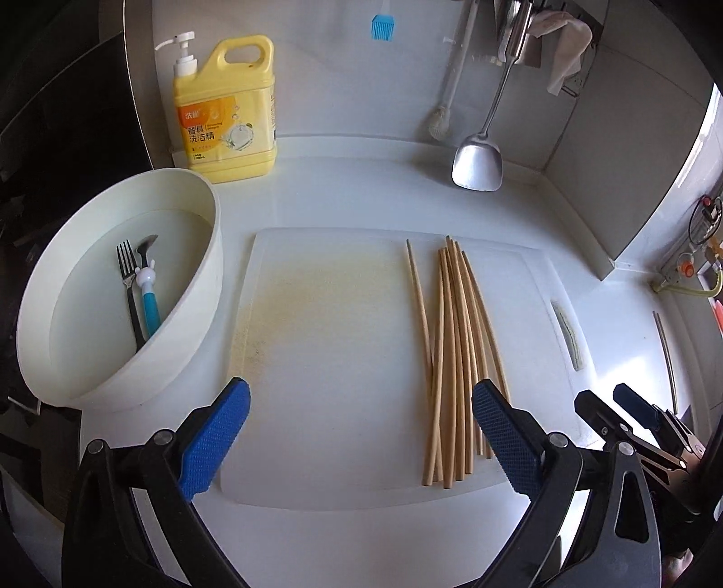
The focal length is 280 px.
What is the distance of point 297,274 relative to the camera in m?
0.26

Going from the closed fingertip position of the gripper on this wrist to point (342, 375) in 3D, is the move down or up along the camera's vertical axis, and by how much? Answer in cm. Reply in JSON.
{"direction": "down", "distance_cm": 2.2}

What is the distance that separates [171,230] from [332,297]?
8.36 inches

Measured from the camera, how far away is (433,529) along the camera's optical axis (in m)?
0.15

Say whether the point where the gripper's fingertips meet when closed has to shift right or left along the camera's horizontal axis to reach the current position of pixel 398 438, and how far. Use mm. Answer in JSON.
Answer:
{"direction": "right", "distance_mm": 28}

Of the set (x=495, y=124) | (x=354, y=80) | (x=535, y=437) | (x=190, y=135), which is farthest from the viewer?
(x=495, y=124)

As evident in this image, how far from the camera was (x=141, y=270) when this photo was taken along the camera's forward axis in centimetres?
20.5

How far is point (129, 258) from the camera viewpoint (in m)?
0.23

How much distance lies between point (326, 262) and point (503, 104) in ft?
1.40

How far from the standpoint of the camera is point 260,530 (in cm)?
14.1

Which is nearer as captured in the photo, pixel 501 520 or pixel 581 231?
pixel 501 520

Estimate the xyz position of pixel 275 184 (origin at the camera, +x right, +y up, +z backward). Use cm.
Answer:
(-12.3, 16.9, -35.9)

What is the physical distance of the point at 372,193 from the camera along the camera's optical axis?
36.6 centimetres

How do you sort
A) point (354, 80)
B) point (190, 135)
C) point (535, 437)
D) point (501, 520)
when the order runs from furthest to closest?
point (354, 80) > point (190, 135) > point (501, 520) > point (535, 437)

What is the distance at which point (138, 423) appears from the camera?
16.9 cm

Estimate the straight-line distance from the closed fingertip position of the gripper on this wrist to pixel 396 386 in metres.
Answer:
0.09

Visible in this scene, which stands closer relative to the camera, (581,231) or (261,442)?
(261,442)

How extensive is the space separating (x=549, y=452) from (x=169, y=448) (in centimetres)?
11.0

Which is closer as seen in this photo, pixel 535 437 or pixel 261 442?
pixel 535 437

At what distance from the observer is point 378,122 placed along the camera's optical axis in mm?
385

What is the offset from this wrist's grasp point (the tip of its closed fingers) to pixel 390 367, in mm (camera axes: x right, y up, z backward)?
(24, -18, -90)

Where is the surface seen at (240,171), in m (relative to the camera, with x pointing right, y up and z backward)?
(-0.176, 0.191, -0.345)

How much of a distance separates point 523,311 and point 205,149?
45.2cm

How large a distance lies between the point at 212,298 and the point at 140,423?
13.6cm

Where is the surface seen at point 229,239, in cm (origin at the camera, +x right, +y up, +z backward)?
(-15.4, 7.4, -29.2)

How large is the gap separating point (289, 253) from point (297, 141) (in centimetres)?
24.1

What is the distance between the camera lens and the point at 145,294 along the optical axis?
0.20 meters
